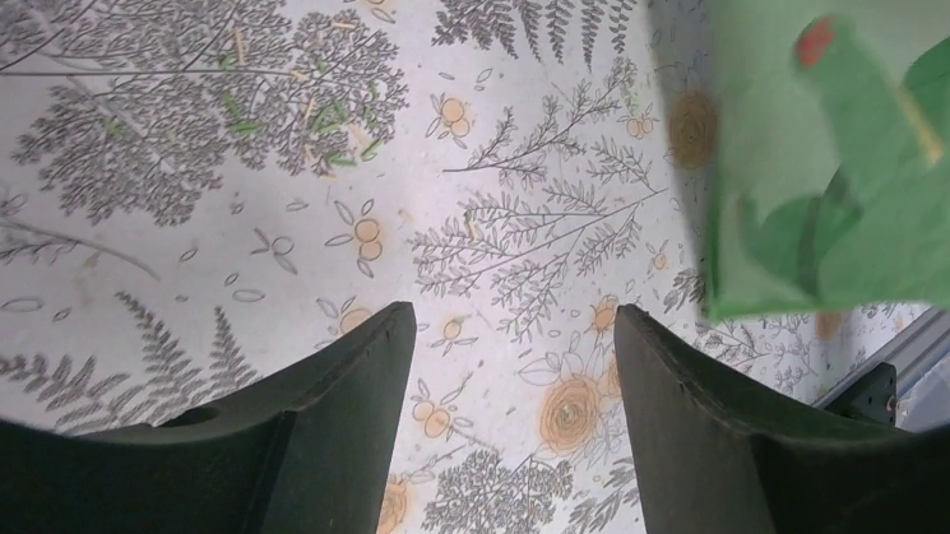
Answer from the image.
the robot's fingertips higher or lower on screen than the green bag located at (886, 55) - lower
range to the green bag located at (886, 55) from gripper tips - 21.0 cm
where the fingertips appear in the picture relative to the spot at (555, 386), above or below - above
